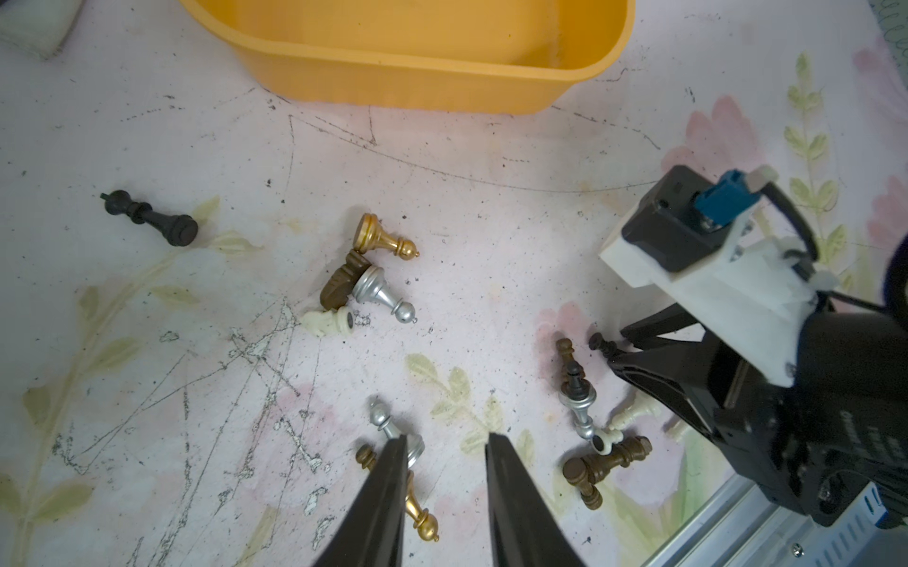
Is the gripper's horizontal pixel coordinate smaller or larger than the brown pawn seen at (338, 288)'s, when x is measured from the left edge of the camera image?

larger

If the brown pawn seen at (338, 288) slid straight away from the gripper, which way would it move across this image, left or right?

left

